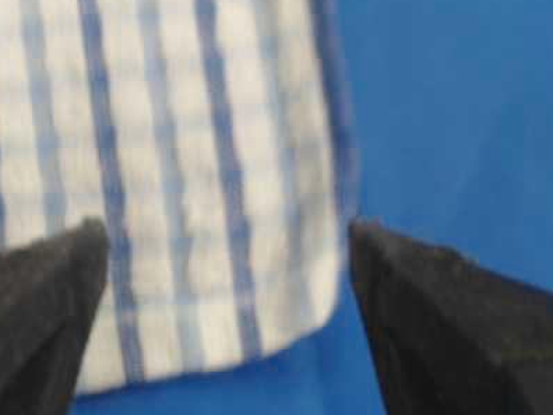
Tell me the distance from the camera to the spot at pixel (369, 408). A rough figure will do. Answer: It's roughly 19 centimeters from the lens.
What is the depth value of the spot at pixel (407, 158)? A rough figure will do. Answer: Roughly 20 centimeters.
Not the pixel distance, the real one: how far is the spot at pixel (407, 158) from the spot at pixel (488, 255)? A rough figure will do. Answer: About 3 centimeters.
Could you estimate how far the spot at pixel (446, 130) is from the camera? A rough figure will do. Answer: I'd say 21 centimeters.
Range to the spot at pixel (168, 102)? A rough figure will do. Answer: The depth is 20 centimeters.
